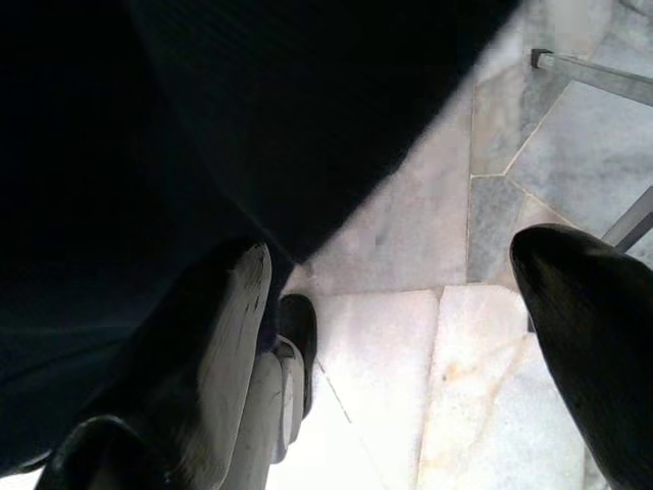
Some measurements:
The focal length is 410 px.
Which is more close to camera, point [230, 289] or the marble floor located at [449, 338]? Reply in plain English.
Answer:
Measured from the camera, the closer of point [230, 289] and the marble floor located at [449, 338] is point [230, 289].
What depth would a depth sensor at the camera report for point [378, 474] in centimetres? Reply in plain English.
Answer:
From where the picture was taken, point [378, 474] is about 62 cm away.
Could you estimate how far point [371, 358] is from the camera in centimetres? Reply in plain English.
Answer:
Relative to the camera, point [371, 358] sits at a depth of 62 cm.
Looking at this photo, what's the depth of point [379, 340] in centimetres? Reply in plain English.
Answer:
Point [379, 340] sits 62 cm from the camera.
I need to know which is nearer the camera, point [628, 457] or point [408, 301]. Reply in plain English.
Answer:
Depth-wise, of point [628, 457] and point [408, 301], the nearer is point [628, 457].
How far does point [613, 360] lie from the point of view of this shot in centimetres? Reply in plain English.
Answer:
From the lens, point [613, 360] is about 6 cm away.
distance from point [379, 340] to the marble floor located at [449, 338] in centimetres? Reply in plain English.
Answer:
A straight line from point [379, 340] to the marble floor located at [449, 338] would be 10 cm long.
